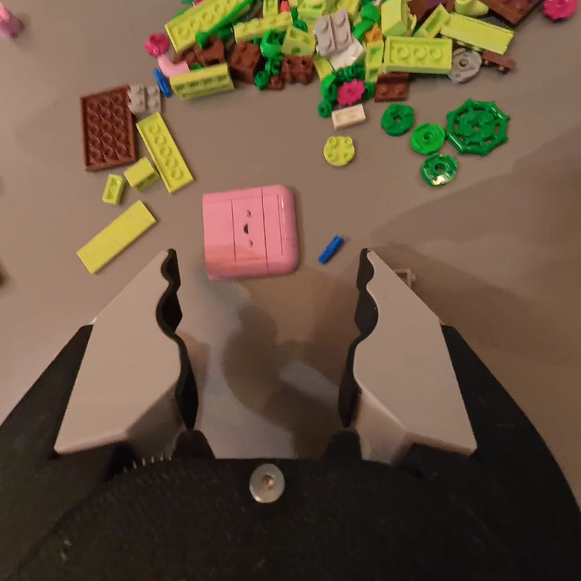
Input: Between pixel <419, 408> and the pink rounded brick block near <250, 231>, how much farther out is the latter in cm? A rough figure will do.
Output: Around 8 centimetres
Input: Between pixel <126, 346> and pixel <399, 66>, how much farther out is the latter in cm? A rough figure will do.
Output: Around 7 centimetres
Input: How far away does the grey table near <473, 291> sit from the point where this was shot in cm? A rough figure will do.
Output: Around 15 centimetres
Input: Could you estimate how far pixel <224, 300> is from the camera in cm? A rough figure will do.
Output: Around 16 centimetres
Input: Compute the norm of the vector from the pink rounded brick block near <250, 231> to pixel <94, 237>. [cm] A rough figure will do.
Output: Around 10 centimetres
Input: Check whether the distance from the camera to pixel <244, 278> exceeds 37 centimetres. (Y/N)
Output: N
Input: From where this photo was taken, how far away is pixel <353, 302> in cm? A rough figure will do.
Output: Around 15 centimetres
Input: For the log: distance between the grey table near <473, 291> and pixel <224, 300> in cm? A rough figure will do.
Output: Around 12 centimetres
